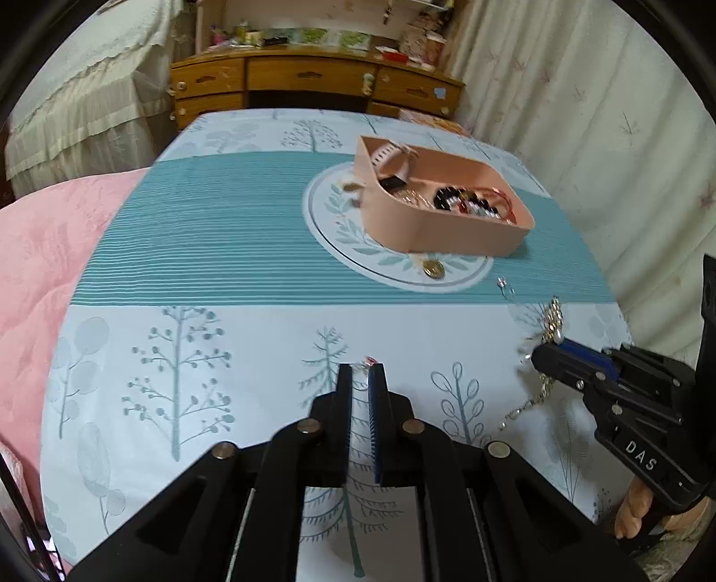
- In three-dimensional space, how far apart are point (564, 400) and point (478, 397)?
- about 10.0 cm
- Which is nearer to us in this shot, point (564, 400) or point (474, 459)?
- point (474, 459)
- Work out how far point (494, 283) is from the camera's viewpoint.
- about 23.6 cm
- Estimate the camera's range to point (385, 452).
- about 7.1 cm
